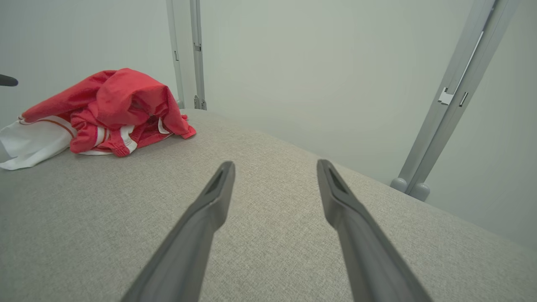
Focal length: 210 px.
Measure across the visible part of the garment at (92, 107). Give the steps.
Physical size ~ 12.5 cm
Endpoints: (89, 76), (98, 155)
Apparent size = sqrt((98 - 89)**2 + (155 - 76)**2) = 80 px
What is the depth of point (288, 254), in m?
0.199
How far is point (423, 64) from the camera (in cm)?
46.6
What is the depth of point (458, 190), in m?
0.499
